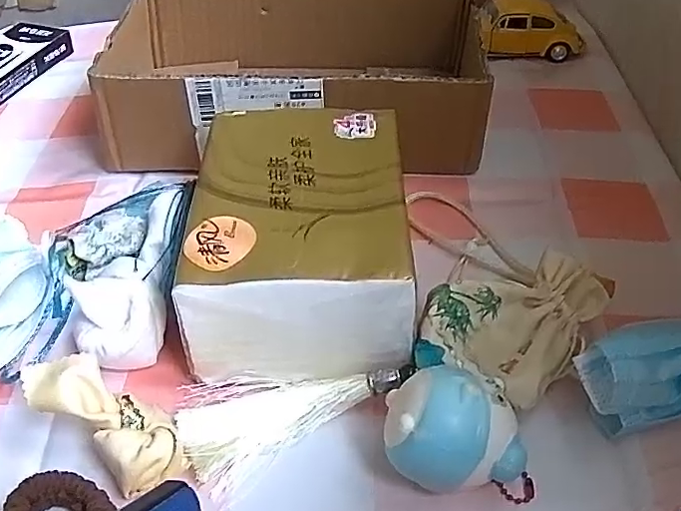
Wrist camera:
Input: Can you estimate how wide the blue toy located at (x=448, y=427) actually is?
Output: About 5.0 centimeters.
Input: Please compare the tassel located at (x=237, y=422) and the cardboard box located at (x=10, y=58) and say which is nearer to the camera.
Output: The tassel.
